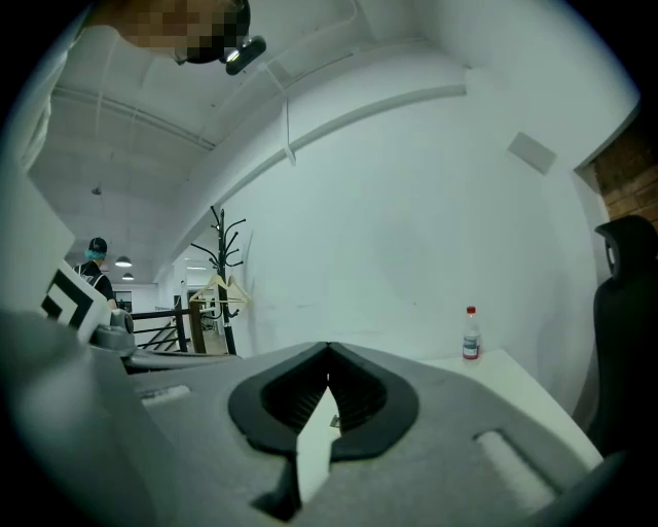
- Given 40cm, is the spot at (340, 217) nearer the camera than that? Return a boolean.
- False
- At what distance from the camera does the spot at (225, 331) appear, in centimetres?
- Approximately 86.1cm.
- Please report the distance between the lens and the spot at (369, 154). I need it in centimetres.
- Somewhere near 76.7cm.
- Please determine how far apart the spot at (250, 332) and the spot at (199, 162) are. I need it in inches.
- They're about 128.3in apart.
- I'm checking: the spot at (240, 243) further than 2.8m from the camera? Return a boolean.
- False
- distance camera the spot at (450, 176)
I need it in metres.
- About 0.564m from the camera.
